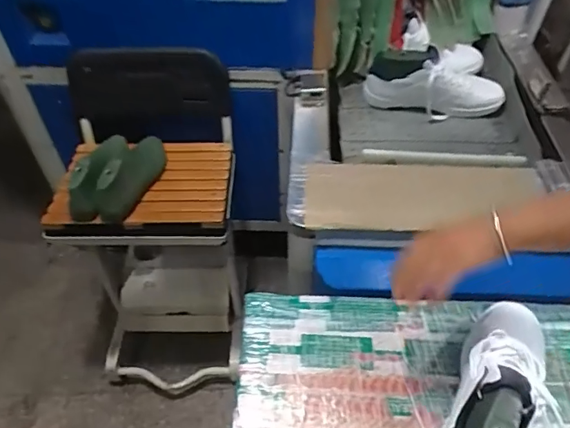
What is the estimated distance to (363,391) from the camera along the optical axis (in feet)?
2.22

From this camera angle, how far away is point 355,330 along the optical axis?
746mm

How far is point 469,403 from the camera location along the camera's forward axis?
0.56m

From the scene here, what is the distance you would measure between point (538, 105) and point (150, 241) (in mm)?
868

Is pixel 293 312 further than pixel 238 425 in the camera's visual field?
Yes

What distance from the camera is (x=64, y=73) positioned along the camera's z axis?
1.14 metres

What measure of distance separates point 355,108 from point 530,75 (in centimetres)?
39.4

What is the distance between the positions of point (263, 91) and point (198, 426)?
94.8 cm

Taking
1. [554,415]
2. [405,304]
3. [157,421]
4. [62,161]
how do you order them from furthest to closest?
[157,421], [62,161], [405,304], [554,415]

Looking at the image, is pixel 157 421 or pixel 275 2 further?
pixel 157 421

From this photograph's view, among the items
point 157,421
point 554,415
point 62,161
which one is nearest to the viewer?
point 554,415

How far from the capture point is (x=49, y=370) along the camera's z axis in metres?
1.53

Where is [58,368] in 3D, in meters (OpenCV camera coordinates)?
(-0.734, 0.499, 1.518)

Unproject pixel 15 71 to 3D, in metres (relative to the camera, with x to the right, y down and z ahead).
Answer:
(-0.639, -0.338, 1.113)

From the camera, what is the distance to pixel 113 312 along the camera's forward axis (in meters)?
1.41

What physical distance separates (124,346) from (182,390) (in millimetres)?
214

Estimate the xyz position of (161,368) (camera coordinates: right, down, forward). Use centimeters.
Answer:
(-36.8, 46.1, 139.6)

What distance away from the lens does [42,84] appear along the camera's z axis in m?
1.16

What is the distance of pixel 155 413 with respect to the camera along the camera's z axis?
1.35 meters

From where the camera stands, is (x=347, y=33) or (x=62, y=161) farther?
(x=62, y=161)

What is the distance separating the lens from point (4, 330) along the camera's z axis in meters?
1.66

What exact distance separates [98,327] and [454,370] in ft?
3.78

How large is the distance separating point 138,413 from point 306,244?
0.86m
